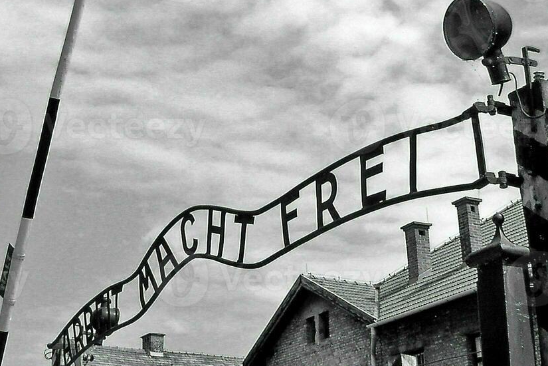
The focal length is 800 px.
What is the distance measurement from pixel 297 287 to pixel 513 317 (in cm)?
2008

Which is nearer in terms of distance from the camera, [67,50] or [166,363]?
[67,50]

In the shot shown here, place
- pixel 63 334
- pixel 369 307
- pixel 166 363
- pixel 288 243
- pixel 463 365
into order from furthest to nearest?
1. pixel 166 363
2. pixel 369 307
3. pixel 463 365
4. pixel 63 334
5. pixel 288 243

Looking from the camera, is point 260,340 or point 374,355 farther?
point 260,340

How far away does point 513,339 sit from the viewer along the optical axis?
10.4 ft

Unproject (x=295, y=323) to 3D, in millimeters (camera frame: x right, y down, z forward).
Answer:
(606, 4103, 23611)

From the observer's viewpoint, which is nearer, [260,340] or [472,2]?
[472,2]

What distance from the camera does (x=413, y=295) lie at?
20.6 meters

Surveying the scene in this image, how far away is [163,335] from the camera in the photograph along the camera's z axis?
33.7 metres

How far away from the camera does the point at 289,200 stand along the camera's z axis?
211 inches

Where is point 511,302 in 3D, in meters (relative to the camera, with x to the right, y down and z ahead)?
(0.93, 0.47, 3.23)

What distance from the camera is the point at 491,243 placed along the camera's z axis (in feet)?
10.9

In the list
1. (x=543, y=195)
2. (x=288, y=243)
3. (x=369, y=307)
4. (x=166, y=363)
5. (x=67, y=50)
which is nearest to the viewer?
(x=543, y=195)

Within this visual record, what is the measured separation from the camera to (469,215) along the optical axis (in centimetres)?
2043

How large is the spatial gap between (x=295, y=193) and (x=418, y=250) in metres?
17.5

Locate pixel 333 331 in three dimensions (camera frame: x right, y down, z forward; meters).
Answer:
(1.58, 3.98, 21.83)

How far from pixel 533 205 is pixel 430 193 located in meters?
0.76

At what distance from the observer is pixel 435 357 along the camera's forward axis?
18.6 metres

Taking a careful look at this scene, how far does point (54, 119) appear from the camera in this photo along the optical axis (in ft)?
20.3

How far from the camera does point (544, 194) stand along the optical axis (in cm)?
368

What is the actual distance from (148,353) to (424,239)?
14562mm

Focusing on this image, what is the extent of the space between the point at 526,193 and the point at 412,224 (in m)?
19.1

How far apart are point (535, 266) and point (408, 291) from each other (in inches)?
707
